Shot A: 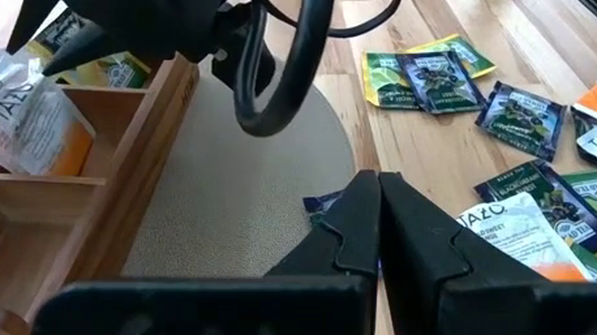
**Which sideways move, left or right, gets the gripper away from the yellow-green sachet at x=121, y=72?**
Right.

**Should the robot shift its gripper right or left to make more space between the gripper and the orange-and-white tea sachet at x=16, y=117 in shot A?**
Right.

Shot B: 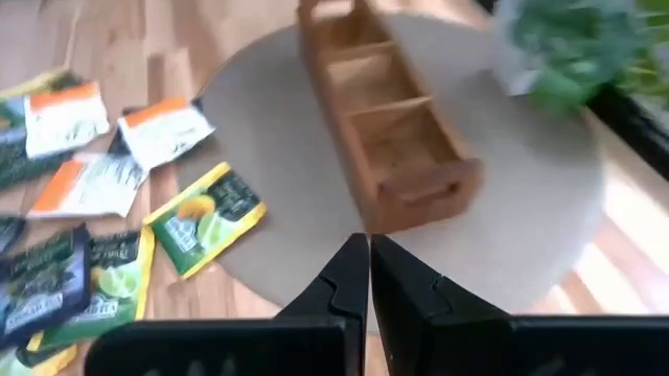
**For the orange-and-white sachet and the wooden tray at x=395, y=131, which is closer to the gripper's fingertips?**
The wooden tray.

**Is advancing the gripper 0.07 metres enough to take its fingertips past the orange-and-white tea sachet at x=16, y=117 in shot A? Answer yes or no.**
No.

